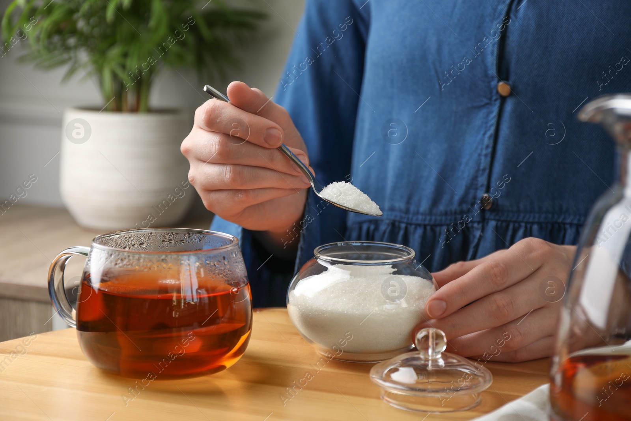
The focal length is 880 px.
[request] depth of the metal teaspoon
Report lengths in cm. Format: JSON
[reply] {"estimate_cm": 60.0}
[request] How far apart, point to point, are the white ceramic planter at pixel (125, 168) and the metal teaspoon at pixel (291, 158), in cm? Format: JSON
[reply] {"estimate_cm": 64.3}
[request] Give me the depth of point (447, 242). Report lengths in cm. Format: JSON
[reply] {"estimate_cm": 75.3}
